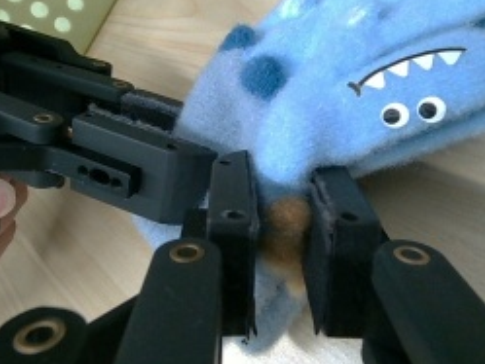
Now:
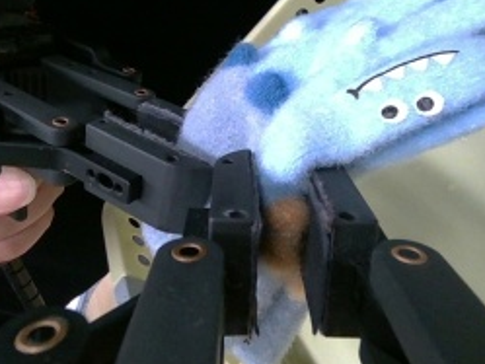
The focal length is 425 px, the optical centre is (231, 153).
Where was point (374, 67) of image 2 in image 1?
moved
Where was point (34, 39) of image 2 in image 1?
moved
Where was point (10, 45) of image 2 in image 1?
moved
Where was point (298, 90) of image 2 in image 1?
moved
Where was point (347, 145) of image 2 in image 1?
moved
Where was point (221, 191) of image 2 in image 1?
on the gripper
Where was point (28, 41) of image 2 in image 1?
moved
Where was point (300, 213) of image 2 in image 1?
moved
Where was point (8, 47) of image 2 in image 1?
moved
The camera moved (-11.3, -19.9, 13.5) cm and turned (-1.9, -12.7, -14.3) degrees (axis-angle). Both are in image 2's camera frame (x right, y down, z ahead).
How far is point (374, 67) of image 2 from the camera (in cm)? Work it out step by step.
In image 1: it moved, so can't triangulate
Estimated depth ≈ 9.1 cm
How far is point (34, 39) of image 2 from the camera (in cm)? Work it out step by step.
In image 1: it moved, so can't triangulate
Estimated depth ≈ 17.1 cm
